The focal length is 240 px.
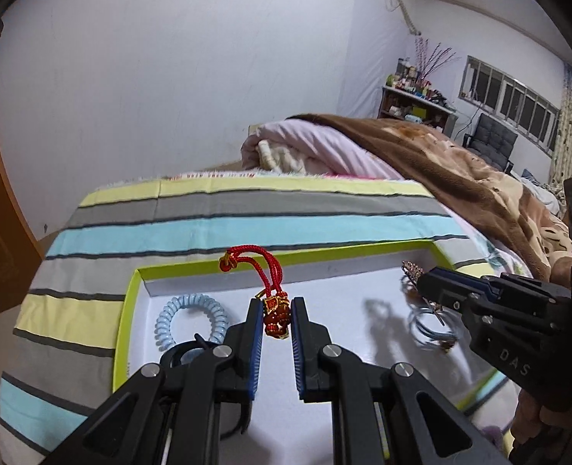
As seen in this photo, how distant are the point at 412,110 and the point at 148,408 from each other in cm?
258.2

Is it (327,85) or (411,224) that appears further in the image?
(327,85)

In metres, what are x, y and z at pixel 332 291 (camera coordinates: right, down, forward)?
(0.040, 0.050, 0.193)

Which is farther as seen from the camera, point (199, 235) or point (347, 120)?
point (347, 120)

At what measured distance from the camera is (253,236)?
23.7 centimetres

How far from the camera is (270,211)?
0.27 m

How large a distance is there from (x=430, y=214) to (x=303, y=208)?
205 mm

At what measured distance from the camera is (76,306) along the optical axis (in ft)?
0.45

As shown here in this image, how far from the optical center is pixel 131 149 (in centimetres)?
89.7

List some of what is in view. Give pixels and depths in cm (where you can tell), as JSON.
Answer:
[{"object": "silver bangles", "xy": [430, 326]}, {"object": "black band", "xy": [187, 355]}, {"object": "red beaded charm", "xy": [276, 318], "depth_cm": 11.2}, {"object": "green-rimmed tray", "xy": [126, 315], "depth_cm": 12.0}, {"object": "light-blue coil hair tie", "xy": [191, 318]}, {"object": "striped bedspread", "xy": [241, 211], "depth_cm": 26.5}]

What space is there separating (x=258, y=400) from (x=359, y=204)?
262 millimetres

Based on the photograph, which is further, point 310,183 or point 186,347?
point 310,183

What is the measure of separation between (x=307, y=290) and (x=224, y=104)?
119.6 cm

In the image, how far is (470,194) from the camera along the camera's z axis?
512mm

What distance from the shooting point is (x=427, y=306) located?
0.19m

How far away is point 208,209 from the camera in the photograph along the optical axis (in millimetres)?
262

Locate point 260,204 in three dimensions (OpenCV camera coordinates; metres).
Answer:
(-0.030, -0.033, 0.278)

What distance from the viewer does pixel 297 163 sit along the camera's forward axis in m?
0.56
